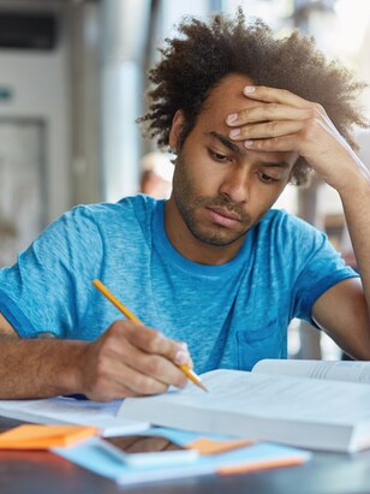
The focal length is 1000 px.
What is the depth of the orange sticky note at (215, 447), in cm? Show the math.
Edge pixels: (187, 444), (251, 444)
Real size across the line of sight ≈ 5.4 cm
Size in pixels = 251 - 187 = 64 px
Depth = focal length * real size / size in pixels = 1000 * 5.4 / 64 = 84.4 cm
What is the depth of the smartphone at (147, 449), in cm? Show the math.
Edge pixels: (106, 451), (196, 451)
Real size across the line of sight ≈ 7.3 cm
Size in pixels = 196 - 106 = 90 px
Depth = focal length * real size / size in pixels = 1000 * 7.3 / 90 = 81.1 cm
